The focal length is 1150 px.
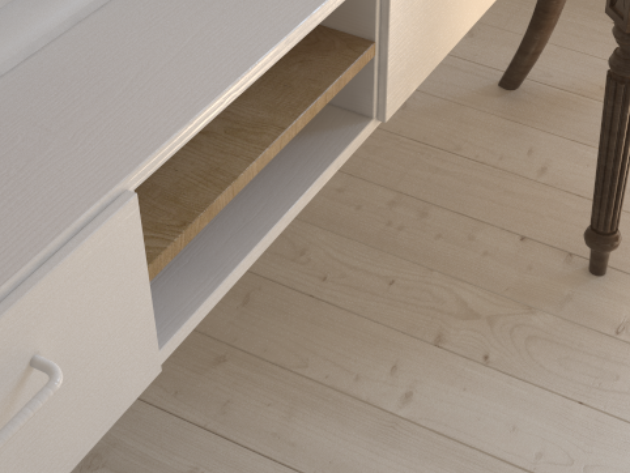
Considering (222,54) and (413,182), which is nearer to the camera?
(222,54)

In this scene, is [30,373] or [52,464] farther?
[52,464]

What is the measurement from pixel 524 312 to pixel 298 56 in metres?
0.43

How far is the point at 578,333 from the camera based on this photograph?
4.36 ft

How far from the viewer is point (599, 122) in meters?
1.64

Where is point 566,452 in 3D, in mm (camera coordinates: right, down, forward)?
(264, 227, 1203)

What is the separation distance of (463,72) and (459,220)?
1.13ft

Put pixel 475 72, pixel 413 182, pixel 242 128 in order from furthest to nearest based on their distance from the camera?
pixel 475 72
pixel 413 182
pixel 242 128

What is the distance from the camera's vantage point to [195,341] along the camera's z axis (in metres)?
1.33

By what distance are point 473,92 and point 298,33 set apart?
0.74m

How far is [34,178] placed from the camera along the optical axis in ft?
2.77

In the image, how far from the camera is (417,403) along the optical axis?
4.12 feet

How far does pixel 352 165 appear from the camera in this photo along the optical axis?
5.14 feet

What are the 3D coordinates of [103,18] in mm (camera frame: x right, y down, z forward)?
(-181, -188, 1006)

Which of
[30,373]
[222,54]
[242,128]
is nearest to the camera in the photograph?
[30,373]

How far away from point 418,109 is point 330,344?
477 millimetres

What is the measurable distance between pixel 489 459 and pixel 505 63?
29.7 inches

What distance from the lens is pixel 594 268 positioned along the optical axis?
1394mm

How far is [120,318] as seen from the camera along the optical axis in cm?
89

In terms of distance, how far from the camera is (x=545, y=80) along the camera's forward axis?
1.72m

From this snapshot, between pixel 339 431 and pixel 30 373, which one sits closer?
pixel 30 373

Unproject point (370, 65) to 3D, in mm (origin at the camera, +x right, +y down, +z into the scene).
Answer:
(57, -175, 1179)

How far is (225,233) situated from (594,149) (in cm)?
70
